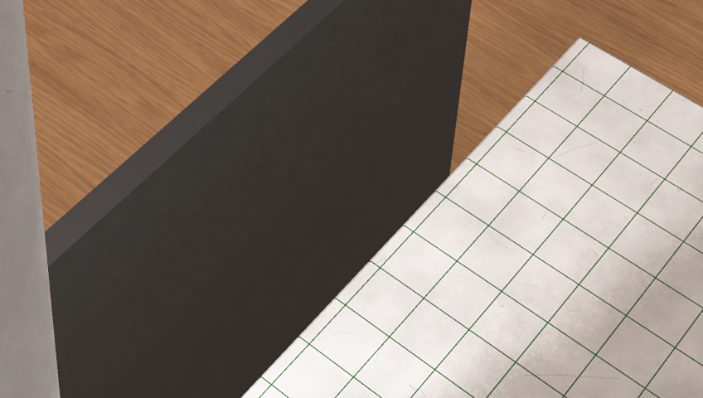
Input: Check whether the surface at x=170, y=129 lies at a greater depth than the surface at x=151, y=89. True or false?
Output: false
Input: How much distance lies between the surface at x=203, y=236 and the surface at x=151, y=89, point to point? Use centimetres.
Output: approximately 130.3 centimetres
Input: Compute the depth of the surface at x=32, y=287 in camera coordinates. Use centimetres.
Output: approximately 26.0 centimetres
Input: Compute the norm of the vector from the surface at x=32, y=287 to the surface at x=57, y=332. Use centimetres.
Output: approximately 53.4 centimetres
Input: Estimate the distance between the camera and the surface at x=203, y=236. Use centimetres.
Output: approximately 87.0 centimetres
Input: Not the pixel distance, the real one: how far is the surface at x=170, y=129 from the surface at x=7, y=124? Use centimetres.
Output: approximately 56.7 centimetres
